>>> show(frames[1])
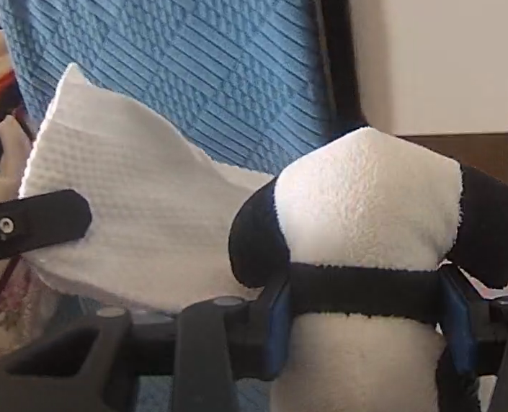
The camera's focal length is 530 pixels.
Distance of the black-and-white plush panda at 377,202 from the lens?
11.4 cm.
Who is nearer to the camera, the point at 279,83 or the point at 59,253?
The point at 59,253.
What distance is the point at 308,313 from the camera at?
11.2 cm.
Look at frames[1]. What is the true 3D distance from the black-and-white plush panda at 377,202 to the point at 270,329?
3.9 cm.
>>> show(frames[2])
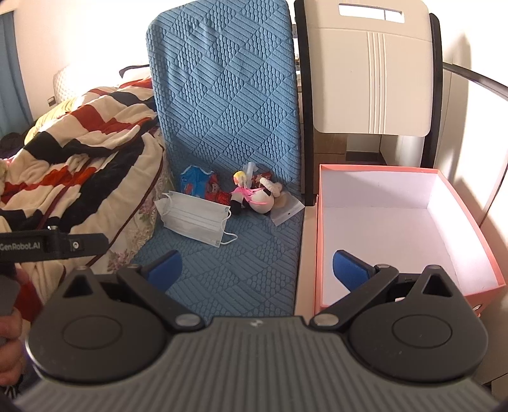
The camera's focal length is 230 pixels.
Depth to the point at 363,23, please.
35.8 cm.
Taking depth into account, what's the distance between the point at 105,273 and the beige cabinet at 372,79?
70.5 cm.
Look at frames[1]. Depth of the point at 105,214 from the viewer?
19.3 cm.
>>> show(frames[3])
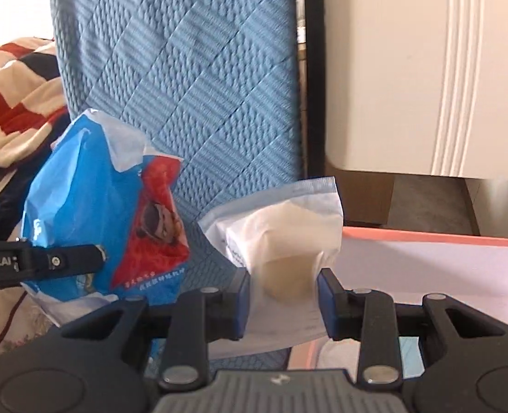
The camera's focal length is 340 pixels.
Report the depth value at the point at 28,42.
80.5 cm.
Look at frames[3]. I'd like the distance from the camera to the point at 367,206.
98.1 cm.
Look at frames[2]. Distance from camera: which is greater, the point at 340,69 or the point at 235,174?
The point at 235,174.
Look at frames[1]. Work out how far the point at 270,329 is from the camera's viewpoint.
9.3 cm.
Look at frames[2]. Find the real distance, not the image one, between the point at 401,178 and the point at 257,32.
46.0 cm.
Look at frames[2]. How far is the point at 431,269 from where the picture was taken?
7.1 cm.
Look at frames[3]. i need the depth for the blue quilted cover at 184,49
36.6 cm.
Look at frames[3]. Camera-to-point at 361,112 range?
35.1 cm.
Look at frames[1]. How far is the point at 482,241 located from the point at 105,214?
13.1 cm.
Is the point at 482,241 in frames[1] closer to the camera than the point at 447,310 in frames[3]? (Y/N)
N.
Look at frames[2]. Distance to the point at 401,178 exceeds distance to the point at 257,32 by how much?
6.6 cm.
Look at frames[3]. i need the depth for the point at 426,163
36.2 cm.
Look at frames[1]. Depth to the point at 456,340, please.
9.6 cm.
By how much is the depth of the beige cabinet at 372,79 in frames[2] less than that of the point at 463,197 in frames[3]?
63.8 cm.
